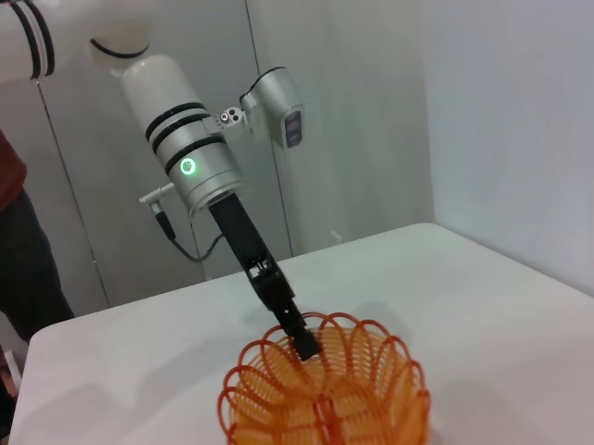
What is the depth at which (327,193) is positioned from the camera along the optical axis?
1589mm

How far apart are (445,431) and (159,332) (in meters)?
0.362

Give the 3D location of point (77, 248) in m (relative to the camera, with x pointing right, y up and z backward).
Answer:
(-0.749, -0.082, -1.880)

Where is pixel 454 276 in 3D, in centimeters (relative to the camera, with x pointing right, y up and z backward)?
(18.7, -6.5, -69.7)

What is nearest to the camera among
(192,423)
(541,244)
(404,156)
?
(192,423)

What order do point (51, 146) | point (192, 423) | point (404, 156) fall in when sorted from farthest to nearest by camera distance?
point (51, 146) > point (404, 156) > point (192, 423)

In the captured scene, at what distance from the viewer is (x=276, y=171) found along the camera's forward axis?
199.3 centimetres

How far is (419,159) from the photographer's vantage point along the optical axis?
1080 mm

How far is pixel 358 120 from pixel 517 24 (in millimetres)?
683

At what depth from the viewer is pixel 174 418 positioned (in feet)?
1.687

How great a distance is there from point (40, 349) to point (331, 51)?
3.067 ft

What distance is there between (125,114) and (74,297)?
649 millimetres

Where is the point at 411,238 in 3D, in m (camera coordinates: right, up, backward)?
(0.160, -0.021, -0.831)

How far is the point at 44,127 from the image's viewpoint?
5.715 feet

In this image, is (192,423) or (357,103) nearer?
(192,423)

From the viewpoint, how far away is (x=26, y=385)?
60.2 cm

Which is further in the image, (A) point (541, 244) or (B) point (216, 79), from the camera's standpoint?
(B) point (216, 79)

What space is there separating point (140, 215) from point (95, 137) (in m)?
0.292

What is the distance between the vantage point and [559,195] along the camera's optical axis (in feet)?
2.012

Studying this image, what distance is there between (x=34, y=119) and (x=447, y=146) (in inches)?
55.23

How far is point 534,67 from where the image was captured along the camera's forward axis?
0.599 metres

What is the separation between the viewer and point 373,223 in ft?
4.434

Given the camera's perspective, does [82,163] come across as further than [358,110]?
Yes
